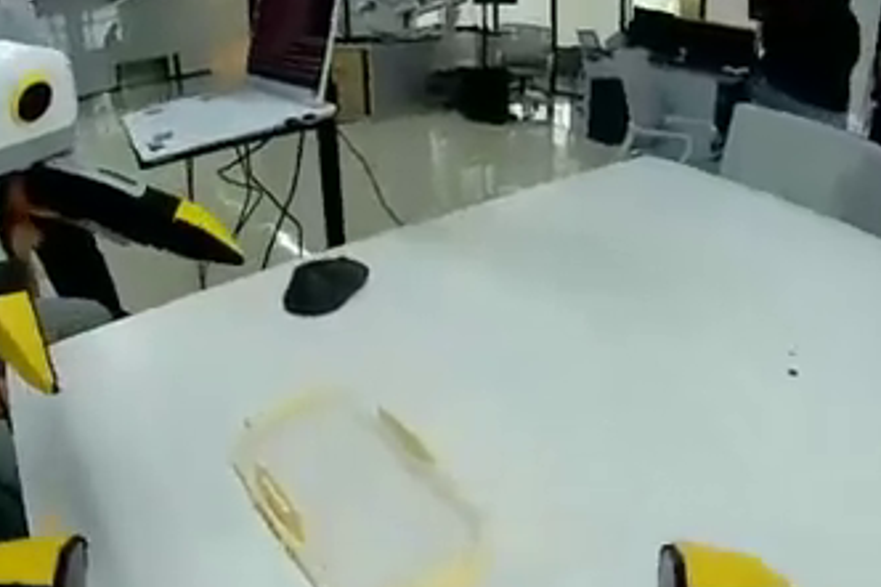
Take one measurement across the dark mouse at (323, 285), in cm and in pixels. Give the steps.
Physical size ≈ 7.8 cm
Opposite edges: (287, 285), (362, 285)
Size in the image = 362 - 287 = 75 px
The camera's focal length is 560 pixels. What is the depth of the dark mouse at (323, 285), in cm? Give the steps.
Depth = focal length × physical size / size in the image = 560 × 7.8 / 75 = 58.2 cm
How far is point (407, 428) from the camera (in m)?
0.381
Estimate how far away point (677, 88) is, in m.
2.327
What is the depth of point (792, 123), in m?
0.806
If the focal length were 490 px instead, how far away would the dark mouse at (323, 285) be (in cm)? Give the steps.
Depth = focal length × physical size / size in the image = 490 × 7.8 / 75 = 51.0 cm
